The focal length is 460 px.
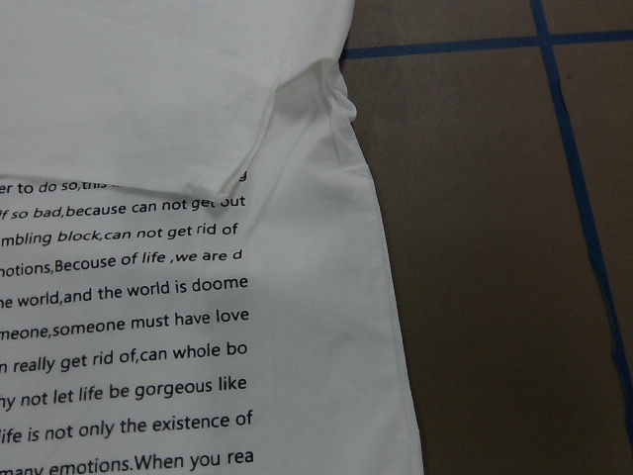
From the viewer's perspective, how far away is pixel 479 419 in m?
0.294

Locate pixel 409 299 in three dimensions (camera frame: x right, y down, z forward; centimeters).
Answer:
(6.4, 4.4, 31.9)

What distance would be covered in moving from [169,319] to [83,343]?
0.198 feet

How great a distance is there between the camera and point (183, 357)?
31.0cm

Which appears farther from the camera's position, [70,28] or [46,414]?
[70,28]

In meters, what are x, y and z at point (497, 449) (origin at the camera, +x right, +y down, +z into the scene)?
(0.114, 0.135, 0.288)

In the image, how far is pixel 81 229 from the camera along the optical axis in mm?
337

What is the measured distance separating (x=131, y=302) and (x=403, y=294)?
190mm

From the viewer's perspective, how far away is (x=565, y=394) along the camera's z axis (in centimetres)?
29.7

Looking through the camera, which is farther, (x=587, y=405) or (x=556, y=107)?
(x=556, y=107)

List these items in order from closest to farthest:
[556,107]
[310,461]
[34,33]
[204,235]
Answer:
[310,461] < [204,235] < [556,107] < [34,33]

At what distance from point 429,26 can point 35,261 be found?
1.194ft

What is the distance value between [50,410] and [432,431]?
0.249m

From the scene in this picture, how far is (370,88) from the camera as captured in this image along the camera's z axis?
0.374 meters

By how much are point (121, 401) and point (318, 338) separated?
13.7 centimetres

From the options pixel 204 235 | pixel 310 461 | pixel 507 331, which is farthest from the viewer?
pixel 204 235

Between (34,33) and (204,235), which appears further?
(34,33)

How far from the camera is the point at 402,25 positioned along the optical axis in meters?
0.392

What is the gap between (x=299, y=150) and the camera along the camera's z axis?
0.356 meters

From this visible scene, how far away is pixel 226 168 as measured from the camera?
0.349 meters

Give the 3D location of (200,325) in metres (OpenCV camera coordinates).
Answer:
(-0.081, 0.061, 0.315)

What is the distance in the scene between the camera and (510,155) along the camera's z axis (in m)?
0.350

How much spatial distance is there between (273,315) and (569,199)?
0.232 meters
